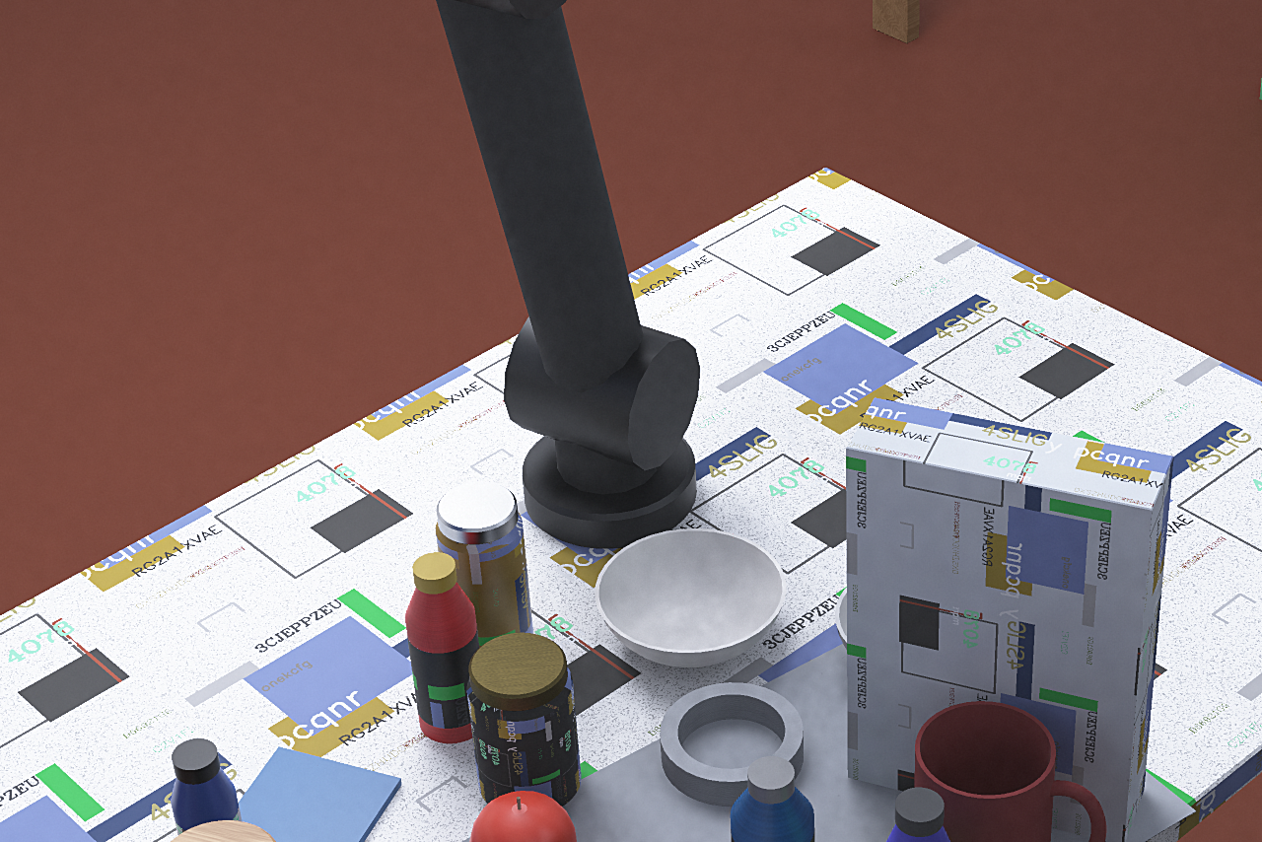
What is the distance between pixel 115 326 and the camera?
13.261 feet

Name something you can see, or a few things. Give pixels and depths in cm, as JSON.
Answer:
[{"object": "jar", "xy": [524, 718], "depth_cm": 175.0}]

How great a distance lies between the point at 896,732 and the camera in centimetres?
178.0

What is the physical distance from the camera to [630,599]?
196.9 cm

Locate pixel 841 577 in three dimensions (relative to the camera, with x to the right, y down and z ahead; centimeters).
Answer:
(16.2, 12.0, 200.1)

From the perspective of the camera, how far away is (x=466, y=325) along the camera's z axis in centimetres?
399.2

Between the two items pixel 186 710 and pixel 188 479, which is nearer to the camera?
pixel 186 710

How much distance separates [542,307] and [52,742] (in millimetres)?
479

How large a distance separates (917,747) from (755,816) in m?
0.116

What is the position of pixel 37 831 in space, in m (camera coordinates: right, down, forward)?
(-0.417, 0.288, 1.826)

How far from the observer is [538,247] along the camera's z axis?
1.866 metres

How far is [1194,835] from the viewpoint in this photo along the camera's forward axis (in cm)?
305.6

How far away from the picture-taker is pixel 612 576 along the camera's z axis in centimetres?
196.2

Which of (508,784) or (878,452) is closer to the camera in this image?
(878,452)

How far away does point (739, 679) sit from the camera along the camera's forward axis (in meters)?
1.914

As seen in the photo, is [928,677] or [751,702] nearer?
[928,677]

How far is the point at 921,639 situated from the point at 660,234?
249.6 cm

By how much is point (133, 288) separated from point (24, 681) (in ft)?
7.334
